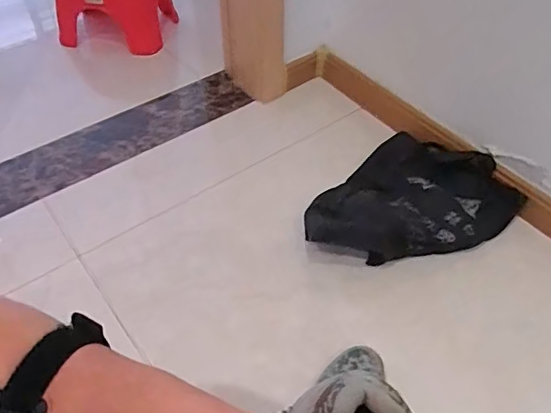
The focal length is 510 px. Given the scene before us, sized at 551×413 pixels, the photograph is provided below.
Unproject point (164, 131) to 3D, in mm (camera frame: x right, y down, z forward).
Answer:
(-271, -184, 1257)

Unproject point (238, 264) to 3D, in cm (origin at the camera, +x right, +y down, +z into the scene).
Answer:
(-7.2, 11.2, 98.3)

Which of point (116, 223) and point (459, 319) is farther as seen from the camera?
point (116, 223)

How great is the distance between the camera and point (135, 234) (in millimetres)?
1017

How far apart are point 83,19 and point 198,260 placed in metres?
0.936

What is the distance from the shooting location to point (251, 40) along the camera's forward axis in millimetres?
1356

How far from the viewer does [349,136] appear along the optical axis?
1.200 m

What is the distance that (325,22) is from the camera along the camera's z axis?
4.420 feet

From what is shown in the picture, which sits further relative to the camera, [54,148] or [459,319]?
[54,148]

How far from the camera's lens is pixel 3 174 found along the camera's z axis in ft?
3.758

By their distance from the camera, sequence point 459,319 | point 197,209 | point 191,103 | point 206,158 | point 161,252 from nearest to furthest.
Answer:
point 459,319 < point 161,252 < point 197,209 < point 206,158 < point 191,103

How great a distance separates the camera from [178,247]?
1.001 metres

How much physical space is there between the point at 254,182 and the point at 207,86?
352mm

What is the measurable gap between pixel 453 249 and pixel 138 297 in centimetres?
59.5

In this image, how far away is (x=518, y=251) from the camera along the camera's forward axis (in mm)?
966

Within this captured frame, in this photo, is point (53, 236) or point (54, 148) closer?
point (53, 236)

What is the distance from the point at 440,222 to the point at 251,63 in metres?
0.680

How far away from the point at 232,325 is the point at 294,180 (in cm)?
37.9

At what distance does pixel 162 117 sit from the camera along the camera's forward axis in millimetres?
1279

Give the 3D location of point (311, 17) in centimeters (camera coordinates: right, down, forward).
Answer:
(9.3, -49.0, 133.1)

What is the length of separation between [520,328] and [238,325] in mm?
475

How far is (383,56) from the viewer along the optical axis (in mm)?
1428

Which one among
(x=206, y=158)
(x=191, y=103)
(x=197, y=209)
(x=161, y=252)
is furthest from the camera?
(x=191, y=103)
